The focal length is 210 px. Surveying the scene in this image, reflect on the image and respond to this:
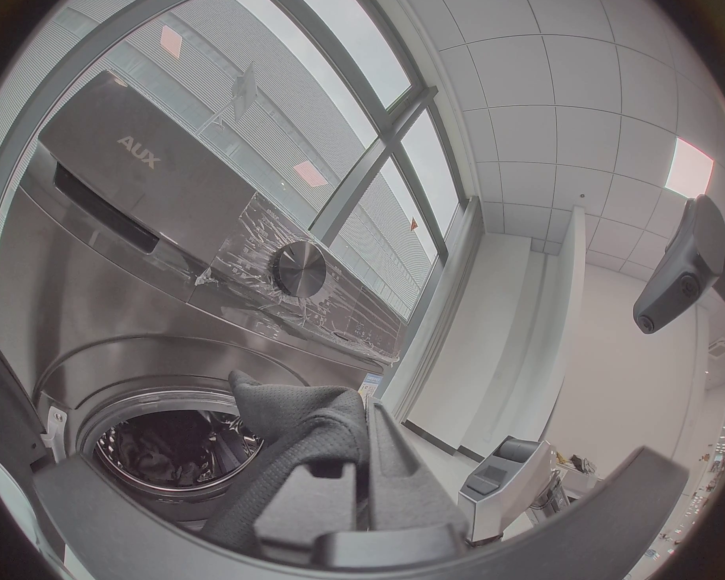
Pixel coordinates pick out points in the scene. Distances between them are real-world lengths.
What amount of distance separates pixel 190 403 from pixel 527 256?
3.15 m

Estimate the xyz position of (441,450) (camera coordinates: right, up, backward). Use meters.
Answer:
(0.868, -1.725, -1.773)

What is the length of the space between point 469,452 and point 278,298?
273.4 cm

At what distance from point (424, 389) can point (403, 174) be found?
2.19 meters

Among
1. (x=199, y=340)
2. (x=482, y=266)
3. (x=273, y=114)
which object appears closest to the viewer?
(x=199, y=340)

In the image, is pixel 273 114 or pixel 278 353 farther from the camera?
pixel 273 114

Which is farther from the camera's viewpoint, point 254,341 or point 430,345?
point 430,345

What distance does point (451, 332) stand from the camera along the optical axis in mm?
2296

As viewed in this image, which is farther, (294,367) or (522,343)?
(522,343)

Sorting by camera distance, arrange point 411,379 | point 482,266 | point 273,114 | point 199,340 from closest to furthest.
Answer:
point 199,340 < point 273,114 < point 411,379 < point 482,266

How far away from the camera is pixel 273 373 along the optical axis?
0.23 m

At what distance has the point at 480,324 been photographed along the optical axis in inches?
85.73

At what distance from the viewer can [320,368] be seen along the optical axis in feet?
0.88

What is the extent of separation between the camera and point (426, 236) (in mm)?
1952

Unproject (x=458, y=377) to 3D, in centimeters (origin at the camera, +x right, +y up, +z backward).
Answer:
(107.6, -96.8, -205.1)

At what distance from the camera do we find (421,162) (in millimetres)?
1615

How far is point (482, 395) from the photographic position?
1.86m

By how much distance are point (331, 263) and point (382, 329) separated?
0.507ft

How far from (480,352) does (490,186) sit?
1.92m

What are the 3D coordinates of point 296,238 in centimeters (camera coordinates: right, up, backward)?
(-7.0, 5.5, -20.6)

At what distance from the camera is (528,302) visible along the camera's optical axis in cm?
215.4

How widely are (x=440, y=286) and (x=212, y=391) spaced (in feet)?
6.92

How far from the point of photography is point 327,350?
0.27 metres
